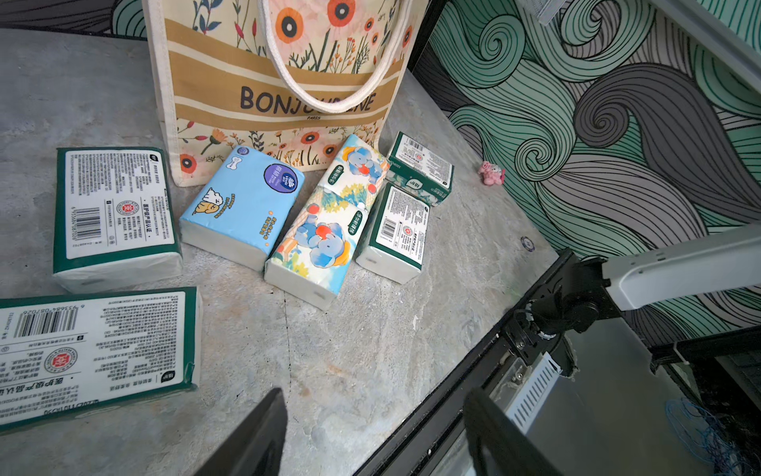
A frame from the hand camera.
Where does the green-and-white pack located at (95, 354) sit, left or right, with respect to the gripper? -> Left.
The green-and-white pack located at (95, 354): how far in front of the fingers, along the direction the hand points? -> Roughly 9 cm.
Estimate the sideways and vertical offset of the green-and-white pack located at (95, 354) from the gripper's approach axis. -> 22 cm to the left and 8 cm down.
